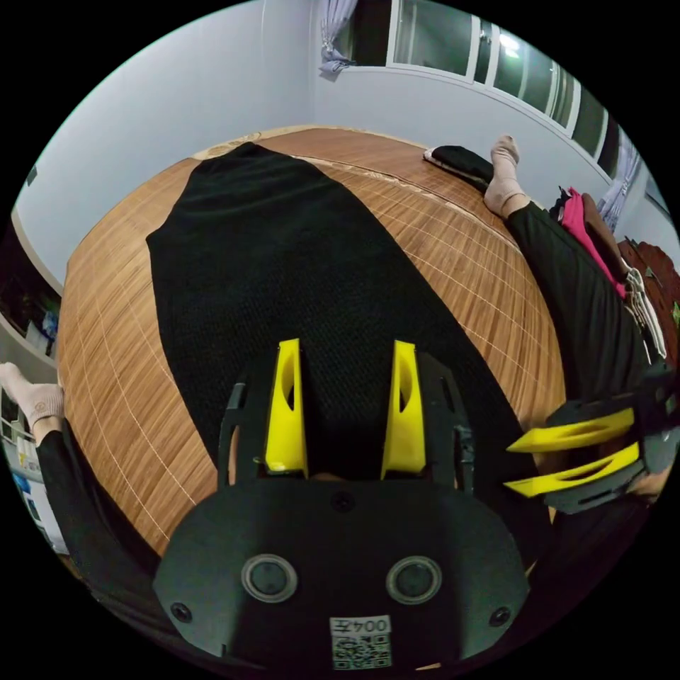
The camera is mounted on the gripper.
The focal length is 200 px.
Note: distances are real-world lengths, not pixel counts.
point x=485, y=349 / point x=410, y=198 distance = 36.5 centimeters.
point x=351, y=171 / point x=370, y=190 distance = 14.3 centimeters.
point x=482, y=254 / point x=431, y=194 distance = 23.1 centimeters.
